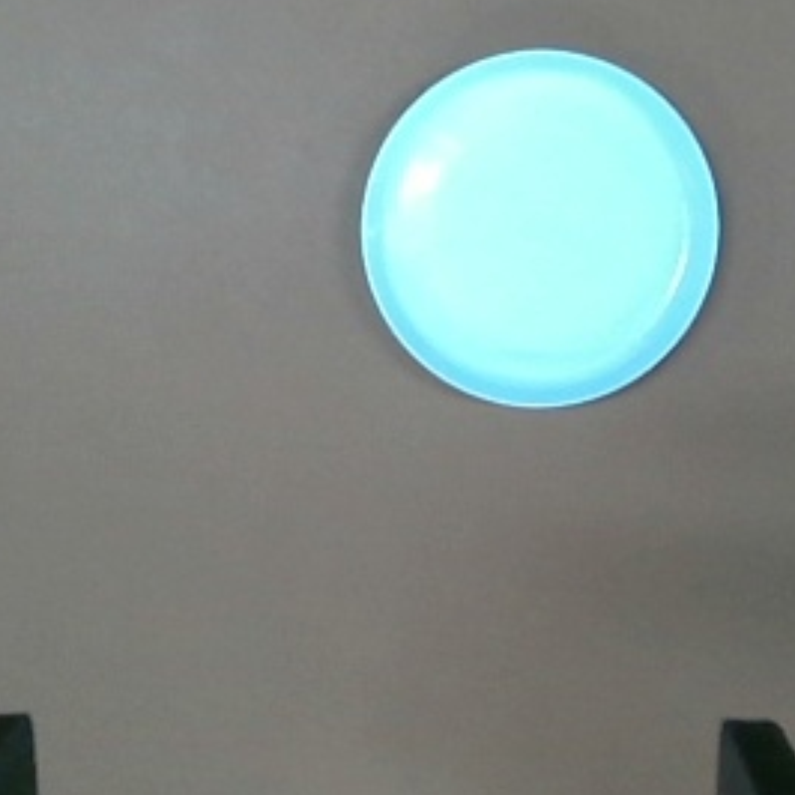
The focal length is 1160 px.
How about the light blue plate, does it exceed 30 centimeters across? No
